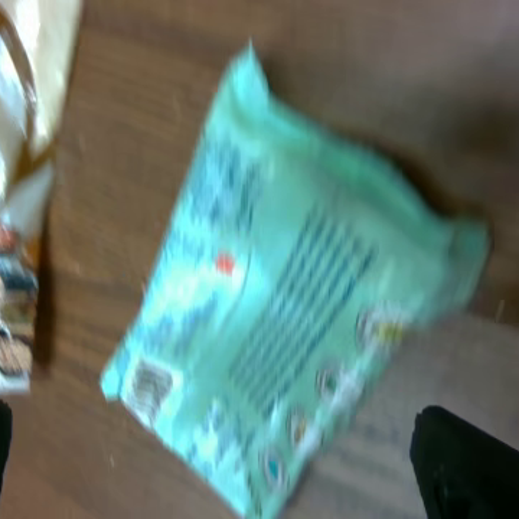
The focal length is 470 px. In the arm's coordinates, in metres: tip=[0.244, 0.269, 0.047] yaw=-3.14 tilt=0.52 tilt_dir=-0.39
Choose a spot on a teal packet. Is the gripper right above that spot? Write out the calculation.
Teal packet: at (312, 261)
Going straight down, the gripper lands at: (269, 366)
Gap right in the picture ~ 0.010 m
Gap up in the picture ~ 0.030 m
Picture right, in the arm's axes = (cos(yaw), sin(yaw)) = (cos(-3.14), sin(-3.14)) = (-1.000, -0.002)
Picture up, in the arm's axes = (-sin(yaw), cos(yaw)) = (0.002, -1.000)
Move = gap right * picture right + gap up * picture up = 0.010 * (-1.000, -0.002) + 0.030 * (0.002, -1.000) = (-0.010, -0.030) m
New position = tip + move = (0.244, 0.269) + (-0.010, -0.030) = (0.234, 0.239) m
Length of the move = sqrt((-0.010)**2 + (-0.030)**2) = 0.032 m
Lined up (within 0.02 m)? 0.032 >= 0.02, so no
